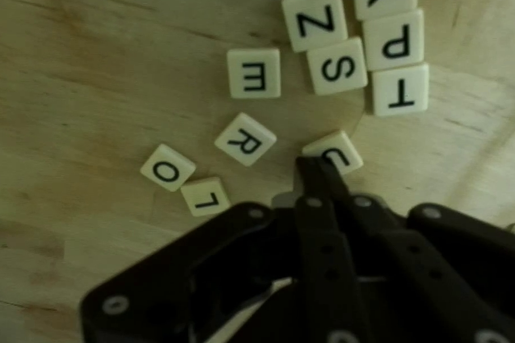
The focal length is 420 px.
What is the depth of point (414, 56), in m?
0.141
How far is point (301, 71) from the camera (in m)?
0.153
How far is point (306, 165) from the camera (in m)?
0.158
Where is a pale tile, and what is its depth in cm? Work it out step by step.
Location: (338, 70)
Edge pixels: (310, 72), (365, 61)
Size in the image = √((365 − 310)² + (72 − 61)²) = 56 px
Physical size ≈ 1.9 cm
Depth = focal length × physical size ÷ size in the image = 420 × 1.9 ÷ 56 = 14.2 cm
